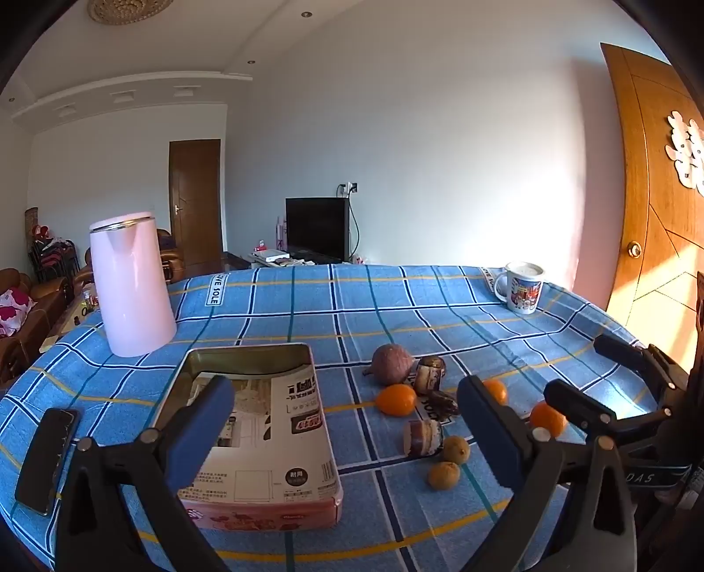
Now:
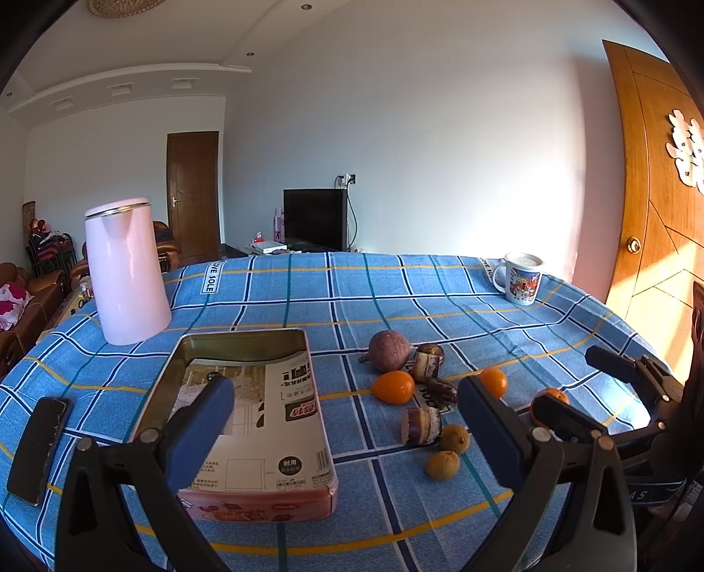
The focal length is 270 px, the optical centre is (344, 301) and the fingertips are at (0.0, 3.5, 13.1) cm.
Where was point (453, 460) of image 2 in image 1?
[454, 470]
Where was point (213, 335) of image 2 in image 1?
[219, 350]
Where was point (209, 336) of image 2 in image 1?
[215, 350]
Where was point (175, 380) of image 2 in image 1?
[182, 393]
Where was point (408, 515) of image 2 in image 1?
[410, 524]
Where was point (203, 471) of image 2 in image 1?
[212, 482]
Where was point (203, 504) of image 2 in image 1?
[214, 514]
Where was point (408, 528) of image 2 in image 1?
[410, 536]
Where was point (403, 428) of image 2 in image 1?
[406, 440]
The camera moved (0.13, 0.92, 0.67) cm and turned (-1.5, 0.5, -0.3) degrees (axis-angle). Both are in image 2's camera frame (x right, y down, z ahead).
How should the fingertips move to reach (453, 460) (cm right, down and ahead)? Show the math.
In image 1: (454, 470)
Lens distortion: too large to triangulate
Depth by eye ~ 16.9 cm
Right of the camera ~ 8.4 cm
Down from the camera ~ 12.3 cm
From the fingertips = (right, down, depth) - fingertips = (8.4, 12.3, 16.9) - (0.0, 3.5, 13.1) = (8.4, 8.8, 3.8) cm
Between the fingers? no
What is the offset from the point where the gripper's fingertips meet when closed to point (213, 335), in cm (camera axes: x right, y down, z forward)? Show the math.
In image 1: (219, 350)
Lens distortion: small
Without the rotation = (219, 350) rotated by (1.5, -0.5, 0.3) degrees = (216, 342)
Shift in y = 342 - 335 = 7 px, too small to triangulate
Depth by eye ~ 28.5 cm
Right of the camera ~ -15.3 cm
Down from the camera ~ 4.0 cm
From the fingertips = (right, down, depth) - fingertips = (-15.3, 4.0, 28.5) - (0.0, 3.5, 13.1) = (-15.3, 0.5, 15.4) cm
Between the fingers? no
